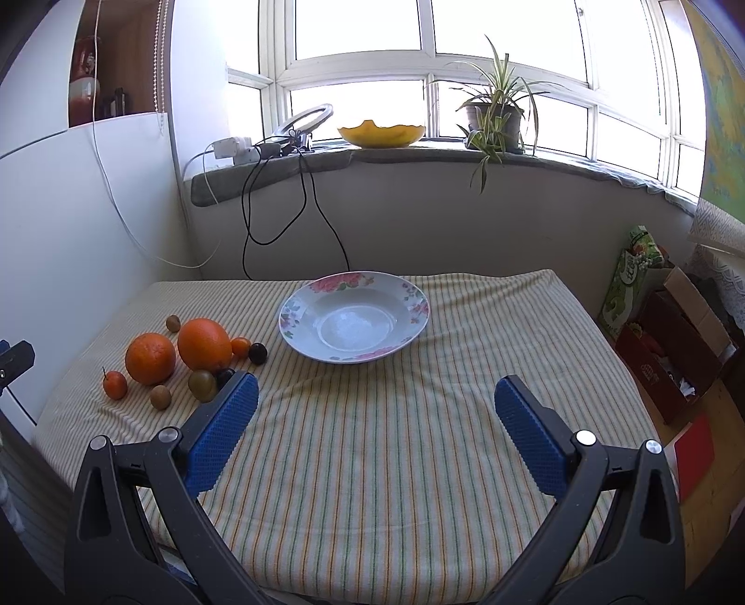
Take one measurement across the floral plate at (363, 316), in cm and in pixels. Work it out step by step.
Physical size ≈ 17.3 cm
Opposite edges: (279, 326), (429, 308)
Size in the image = √((429 − 279)² + (326 − 308)²) = 151 px
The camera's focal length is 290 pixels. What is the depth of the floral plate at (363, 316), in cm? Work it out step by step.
Distance from the camera = focal length × physical size ÷ size in the image = 290 × 17.3 ÷ 151 = 33.2 cm
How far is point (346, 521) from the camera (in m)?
0.16
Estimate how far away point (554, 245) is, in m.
0.59
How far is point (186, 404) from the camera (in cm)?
24.4
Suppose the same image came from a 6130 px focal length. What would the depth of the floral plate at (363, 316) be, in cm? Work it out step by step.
Distance from the camera = focal length × physical size ÷ size in the image = 6130 × 17.3 ÷ 151 = 702.3 cm
